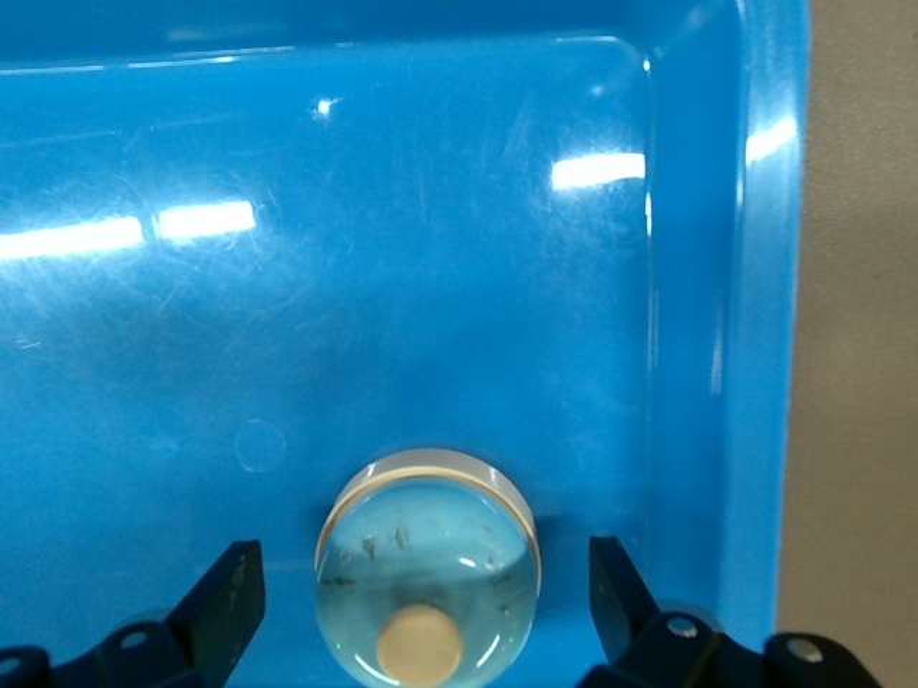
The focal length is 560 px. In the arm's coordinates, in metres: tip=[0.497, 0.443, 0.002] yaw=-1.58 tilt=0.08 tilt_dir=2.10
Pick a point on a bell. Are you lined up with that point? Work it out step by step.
Bell: at (429, 566)
Spot straight below the gripper: (425, 548)
Error right in the image ≈ 0.005 m
Error up in the image ≈ 0.012 m (as if seen from straight overhead; perspective puts the point's pixel below the landing spot)
Image right, in the arm's axes = (cos(yaw), sin(yaw)) = (cos(-1.58), sin(-1.58)) = (-0.009, -1.000)
Image up, in the arm's axes = (-sin(yaw), cos(yaw)) = (1.000, -0.009)
Move = error right × image right + error up × image up = 0.005 × (-0.009, -1.000) + 0.012 × (1.000, -0.009) = (0.012, -0.005) m
New position = tip + move = (0.497, 0.443) + (0.012, -0.005) = (0.509, 0.438) m
Length of the move = √(0.012² + (-0.005)²) = 0.013 m
Lined up (within 0.02 m)? 0.013 < 0.02, so yes
